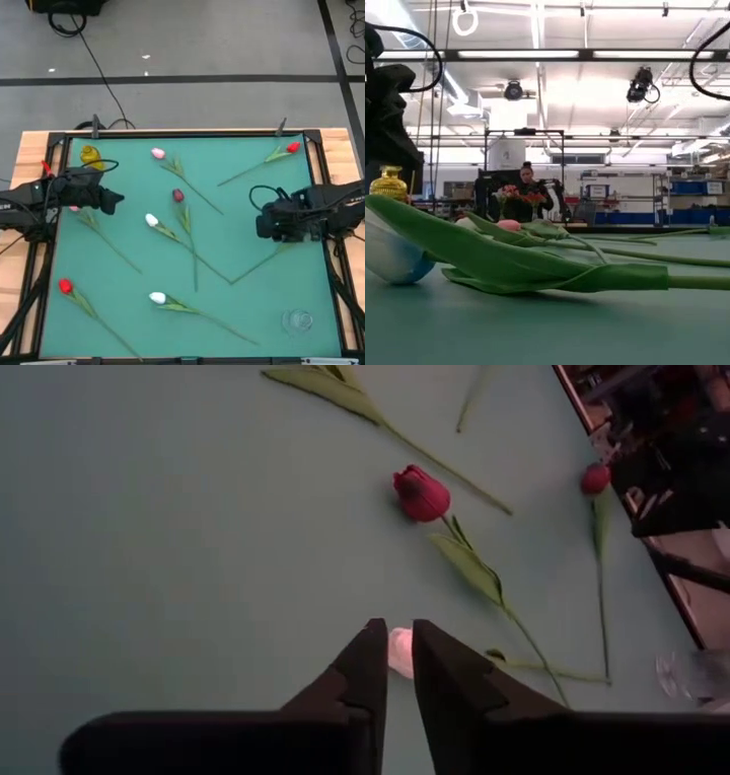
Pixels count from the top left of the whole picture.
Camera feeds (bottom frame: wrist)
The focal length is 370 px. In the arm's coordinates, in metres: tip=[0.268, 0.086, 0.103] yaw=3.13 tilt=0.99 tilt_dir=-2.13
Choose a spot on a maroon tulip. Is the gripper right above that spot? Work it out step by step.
Maroon tulip: at (421, 493)
Spot straight below the gripper: (256, 682)
Gap right in the picture ≈ 0.090 m
Gap up in the picture ≈ 0.137 m
Picture right, in the arm's axes = (cos(yaw), sin(yaw)) = (cos(3.13), sin(3.13)) = (-1.000, 0.012)
Picture up, in the arm's axes = (-sin(yaw), cos(yaw)) = (-0.012, -1.000)
Move = gap right · picture right + gap up · picture up = 0.090 · (-1.000, 0.012) + 0.137 · (-0.012, -1.000) = (-0.092, -0.136) m
Target = tip + move = (0.268, 0.086) + (-0.092, -0.136) = (0.176, -0.050) m
Distance to move = √((-0.092)² + (-0.136)²) = 0.164 m
Lined up (within 0.02 m)? 0.164 ≥ 0.02, so no
